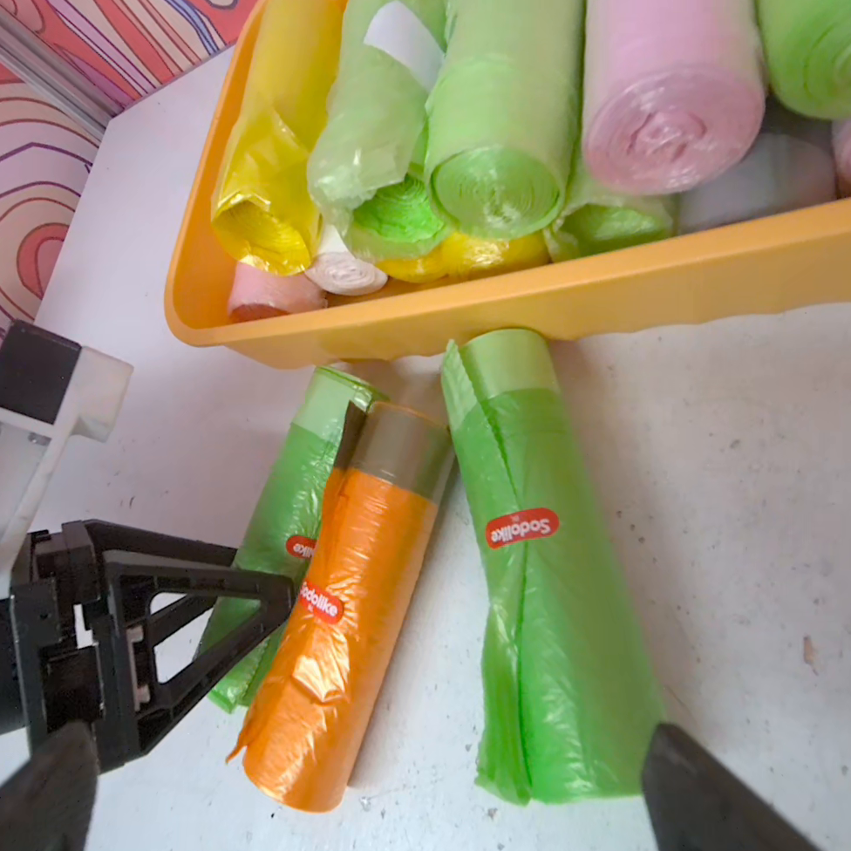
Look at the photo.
Input: does the tool need to go right to center on the storage box at (646, 282)
Answer in JSON.
Output: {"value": true}
Input: If the hand keeps moving straight where it points, how far until the fingertips are level with the storage box at (646, 282)? [m] Answer in JSON.
Output: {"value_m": 0.106}
